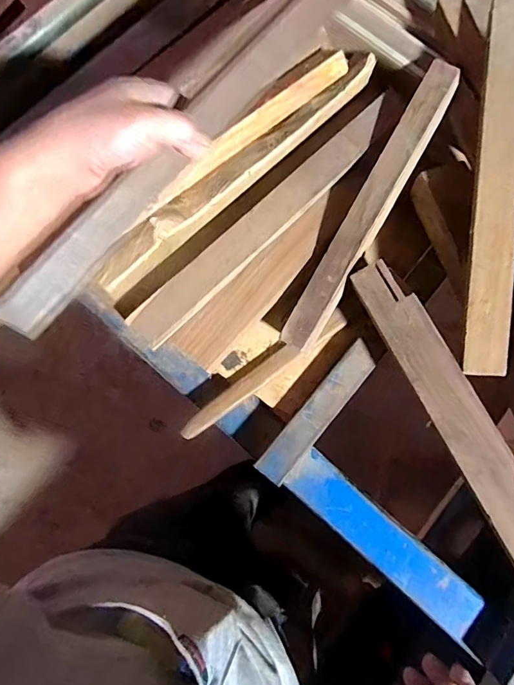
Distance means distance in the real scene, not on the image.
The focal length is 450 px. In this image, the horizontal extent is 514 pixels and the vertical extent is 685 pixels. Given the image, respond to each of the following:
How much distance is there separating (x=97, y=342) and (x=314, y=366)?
106.1 cm

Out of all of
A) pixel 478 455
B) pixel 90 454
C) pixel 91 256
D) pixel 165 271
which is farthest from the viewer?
pixel 90 454

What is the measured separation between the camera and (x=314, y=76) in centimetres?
50.7

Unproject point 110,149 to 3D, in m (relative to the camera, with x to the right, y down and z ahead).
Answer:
(-0.102, -0.137, 0.325)

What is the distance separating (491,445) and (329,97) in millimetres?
446

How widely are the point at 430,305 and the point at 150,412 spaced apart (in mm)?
1139

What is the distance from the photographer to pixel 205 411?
567mm

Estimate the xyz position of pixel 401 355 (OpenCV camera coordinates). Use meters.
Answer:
(0.166, 0.015, 0.498)

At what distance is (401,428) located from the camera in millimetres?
1261

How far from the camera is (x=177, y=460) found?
1503mm

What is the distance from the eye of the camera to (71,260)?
0.346m

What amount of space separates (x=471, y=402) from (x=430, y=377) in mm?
50

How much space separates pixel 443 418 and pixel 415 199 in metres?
0.300

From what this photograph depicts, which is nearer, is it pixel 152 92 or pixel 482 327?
pixel 152 92

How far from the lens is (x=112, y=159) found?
0.330 meters

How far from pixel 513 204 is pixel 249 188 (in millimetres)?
305

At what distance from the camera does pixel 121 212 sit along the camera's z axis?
35.2 cm

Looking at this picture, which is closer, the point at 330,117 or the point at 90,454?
the point at 330,117

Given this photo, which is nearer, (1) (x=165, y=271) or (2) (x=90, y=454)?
(1) (x=165, y=271)

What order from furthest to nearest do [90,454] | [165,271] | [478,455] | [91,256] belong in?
[90,454], [165,271], [478,455], [91,256]

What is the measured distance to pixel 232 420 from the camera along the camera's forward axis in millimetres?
590

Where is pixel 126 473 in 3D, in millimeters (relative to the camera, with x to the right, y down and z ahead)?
(-408, 415, 1484)

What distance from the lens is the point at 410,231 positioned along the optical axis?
2.106ft
